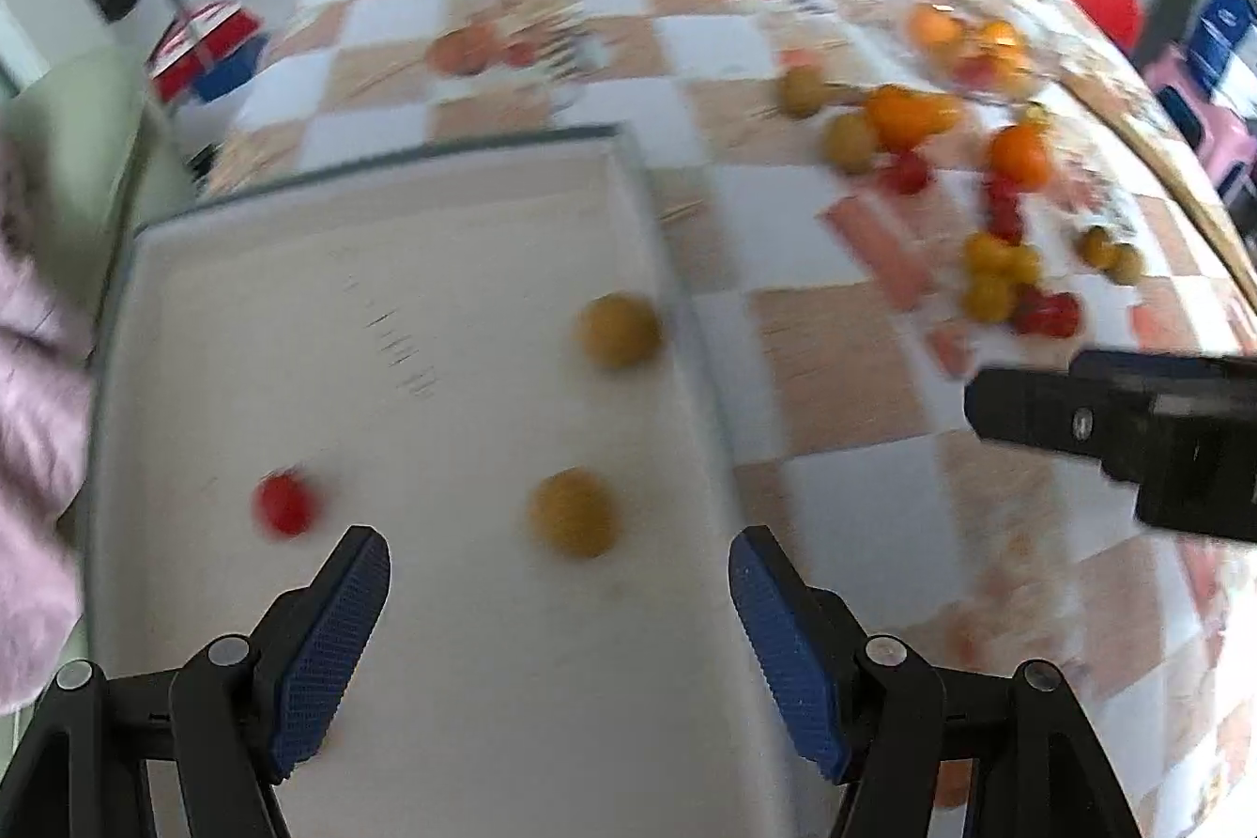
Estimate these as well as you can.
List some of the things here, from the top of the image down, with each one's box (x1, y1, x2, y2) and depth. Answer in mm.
orange fruit: [905, 3, 964, 51]; 245 mm
brown round fruit: [778, 66, 833, 119]; 231 mm
yellow fruit: [822, 110, 879, 175]; 218 mm
orange fruit: [989, 123, 1052, 192]; 202 mm
small red fruit: [883, 151, 933, 195]; 215 mm
yellow fruit: [963, 231, 1011, 275]; 194 mm
yellow fruit: [1004, 244, 1042, 286]; 190 mm
yellow fruit: [961, 273, 1017, 324]; 187 mm
brown round fruit: [577, 293, 663, 371]; 179 mm
brown round fruit: [528, 468, 621, 558]; 157 mm
small red fruit: [253, 470, 318, 538]; 162 mm

